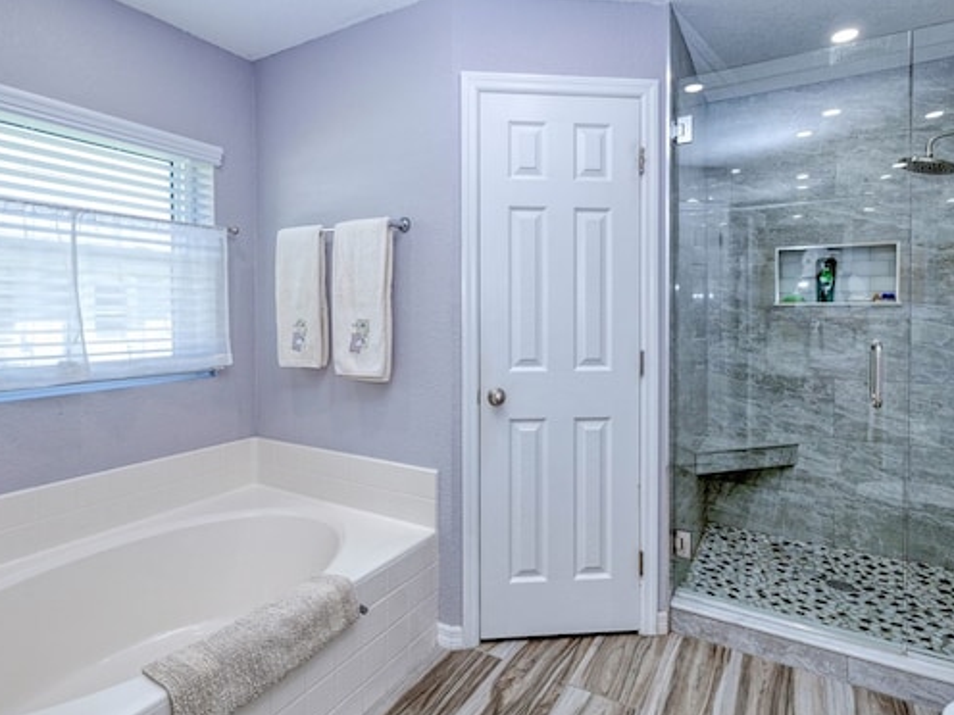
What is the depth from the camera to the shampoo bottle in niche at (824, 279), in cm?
277.3
